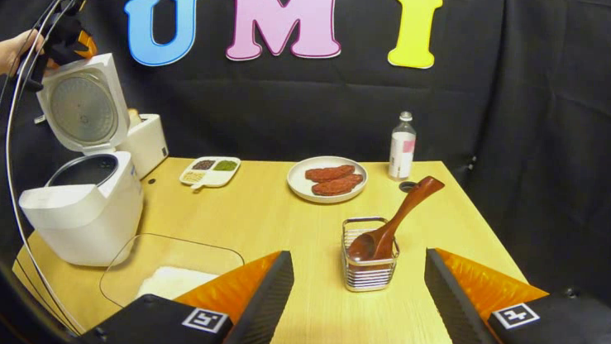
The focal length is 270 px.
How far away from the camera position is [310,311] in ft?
1.13

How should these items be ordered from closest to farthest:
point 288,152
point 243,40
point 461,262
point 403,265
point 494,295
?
point 494,295
point 461,262
point 403,265
point 243,40
point 288,152

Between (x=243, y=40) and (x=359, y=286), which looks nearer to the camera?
(x=359, y=286)

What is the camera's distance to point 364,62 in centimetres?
75.5

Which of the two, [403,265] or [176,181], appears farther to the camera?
[176,181]

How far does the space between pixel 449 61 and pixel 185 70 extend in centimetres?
91.2

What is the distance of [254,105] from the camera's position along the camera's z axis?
0.82 meters

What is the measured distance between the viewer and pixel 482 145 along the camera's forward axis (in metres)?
0.92

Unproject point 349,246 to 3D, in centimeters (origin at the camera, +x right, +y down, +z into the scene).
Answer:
(6.0, 12.7, 37.4)

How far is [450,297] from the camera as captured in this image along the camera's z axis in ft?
0.29

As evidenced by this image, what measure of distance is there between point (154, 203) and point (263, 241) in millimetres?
341

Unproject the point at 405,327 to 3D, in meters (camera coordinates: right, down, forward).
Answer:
(0.122, 0.256, 0.291)

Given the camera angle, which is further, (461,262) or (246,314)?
(461,262)

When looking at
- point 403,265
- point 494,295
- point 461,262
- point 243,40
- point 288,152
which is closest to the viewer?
point 494,295

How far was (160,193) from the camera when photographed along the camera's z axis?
0.66 m

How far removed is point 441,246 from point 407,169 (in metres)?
0.30

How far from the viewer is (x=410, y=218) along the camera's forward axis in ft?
1.70

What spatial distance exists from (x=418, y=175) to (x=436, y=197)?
0.13 metres

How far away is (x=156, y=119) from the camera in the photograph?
76.0cm

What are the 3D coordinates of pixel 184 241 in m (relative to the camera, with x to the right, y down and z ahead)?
(-0.258, 0.168, 0.498)

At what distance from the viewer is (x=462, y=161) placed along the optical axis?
96.5 centimetres

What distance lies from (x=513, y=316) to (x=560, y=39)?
95.7cm

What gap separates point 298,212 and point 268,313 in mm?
488
